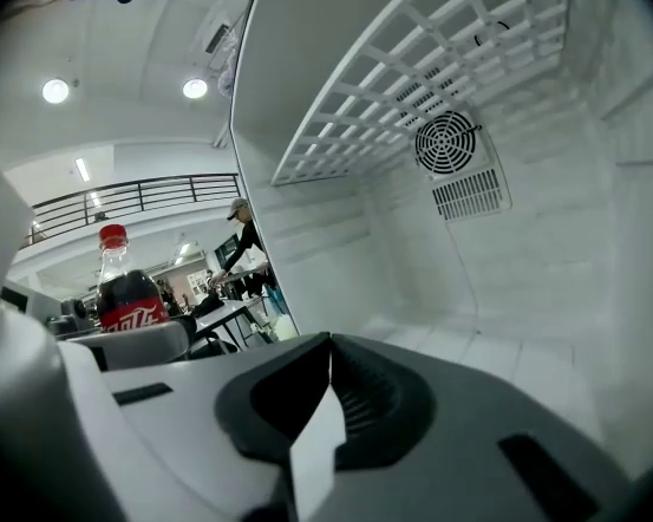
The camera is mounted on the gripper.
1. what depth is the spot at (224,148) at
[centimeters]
The spot at (224,148) sits about 442.1 centimeters away.
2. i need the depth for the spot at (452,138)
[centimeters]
I'd say 15.4 centimeters.
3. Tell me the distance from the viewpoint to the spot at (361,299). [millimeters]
The depth is 323 millimeters.
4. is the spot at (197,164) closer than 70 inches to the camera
No
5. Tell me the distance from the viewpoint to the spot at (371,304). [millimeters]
About 332 millimeters.
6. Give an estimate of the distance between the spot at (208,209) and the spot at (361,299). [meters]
It comes to 4.829 meters.
